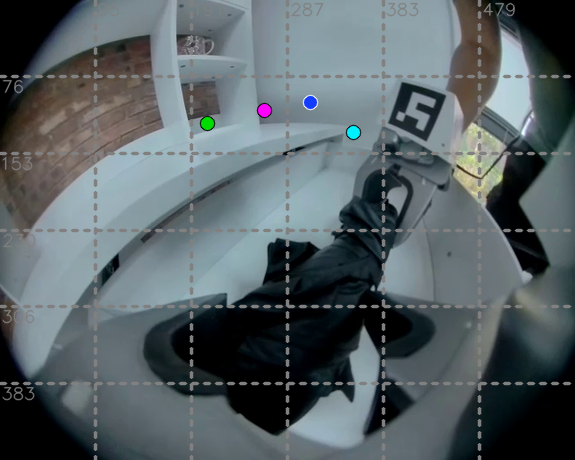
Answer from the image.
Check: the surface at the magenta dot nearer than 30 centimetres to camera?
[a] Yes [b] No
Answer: [b]
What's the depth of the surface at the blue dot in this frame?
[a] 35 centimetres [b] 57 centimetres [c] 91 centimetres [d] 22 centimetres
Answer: [b]
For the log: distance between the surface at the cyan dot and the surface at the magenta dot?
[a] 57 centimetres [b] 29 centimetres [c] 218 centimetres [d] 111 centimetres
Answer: [a]
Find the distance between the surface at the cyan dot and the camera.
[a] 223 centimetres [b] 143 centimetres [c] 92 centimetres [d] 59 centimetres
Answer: [d]
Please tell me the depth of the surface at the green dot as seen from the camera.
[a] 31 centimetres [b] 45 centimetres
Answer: [b]
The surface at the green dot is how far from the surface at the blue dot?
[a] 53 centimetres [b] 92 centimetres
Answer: [a]
